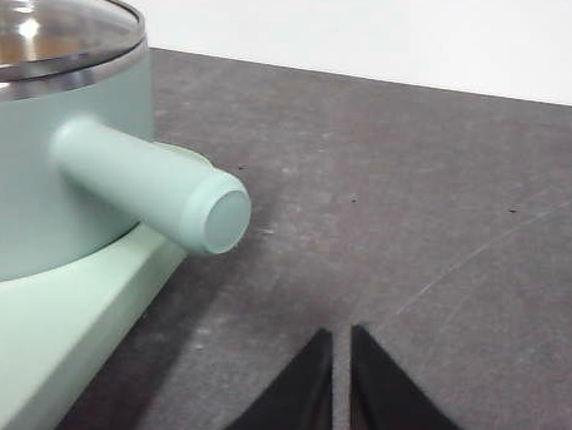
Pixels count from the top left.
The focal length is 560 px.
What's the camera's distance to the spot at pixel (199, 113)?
0.583 metres
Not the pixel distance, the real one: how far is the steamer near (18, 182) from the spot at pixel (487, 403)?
0.236 metres
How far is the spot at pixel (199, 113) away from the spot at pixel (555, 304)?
0.385 metres
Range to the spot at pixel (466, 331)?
0.319 metres
